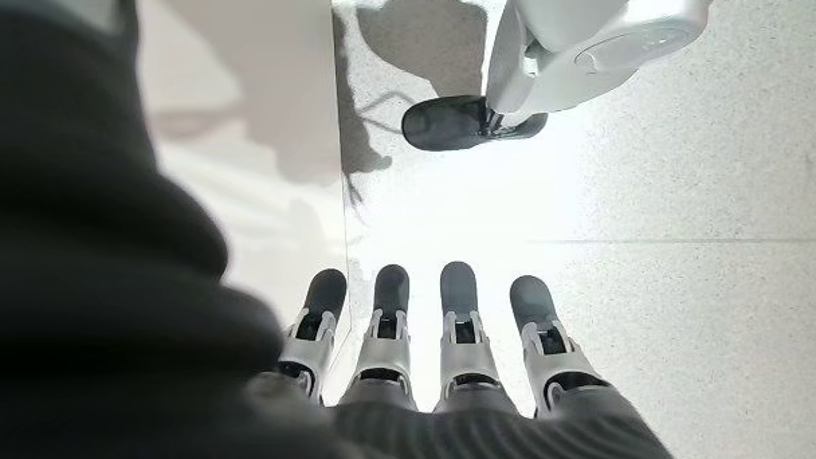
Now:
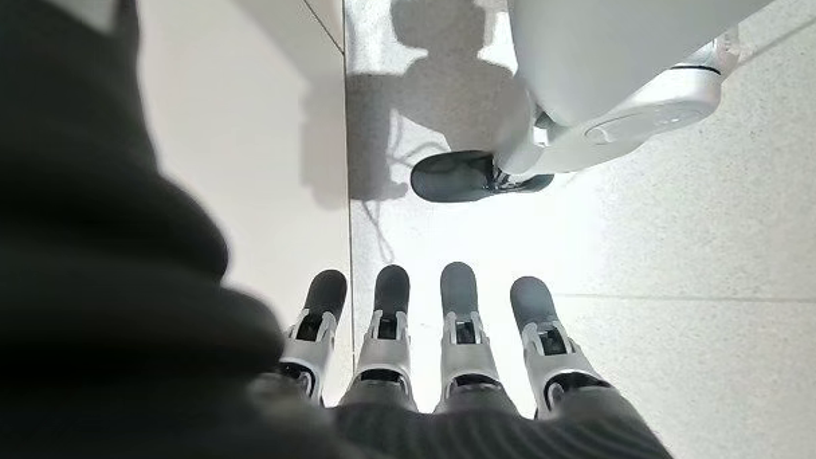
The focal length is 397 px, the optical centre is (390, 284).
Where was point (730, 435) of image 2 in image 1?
[707, 369]
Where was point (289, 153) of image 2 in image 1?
[282, 97]
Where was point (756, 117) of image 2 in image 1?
[745, 57]
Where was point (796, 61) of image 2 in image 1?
[786, 0]
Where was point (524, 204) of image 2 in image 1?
[517, 150]
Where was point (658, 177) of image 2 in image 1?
[648, 121]
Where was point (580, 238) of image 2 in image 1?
[570, 184]
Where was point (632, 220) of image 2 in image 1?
[622, 165]
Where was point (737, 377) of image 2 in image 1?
[715, 315]
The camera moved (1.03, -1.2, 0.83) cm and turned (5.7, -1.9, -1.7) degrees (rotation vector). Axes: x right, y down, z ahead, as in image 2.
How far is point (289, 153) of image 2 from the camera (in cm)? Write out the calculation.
Same point in image 1: (282, 97)
Lens distortion: small
Without the rotation = (282, 97) rotated by (-5.7, 1.9, 1.7) degrees = (305, 142)
Parallax in x = 305 - 289 = 16 px
Pixels from centre = 305 - 390 = -85 px
Depth = (focal length * move right - pixels from centre * move ahead) / parallax = (397 * 1.03 - (-85) * 0.83) / 16 = (408.91 - (-70.55)) / 16 = 479.46 / 16 = 30.0 cm
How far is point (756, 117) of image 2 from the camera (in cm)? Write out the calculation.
Same point in image 1: (745, 57)
Lens distortion: small
Without the rotation = (745, 57) rotated by (-5.7, 1.9, 1.7) degrees = (757, 111)
Parallax in y = 111 - 117 = -6 px, too small to triangulate
Depth by eye ≈ 46.4 cm
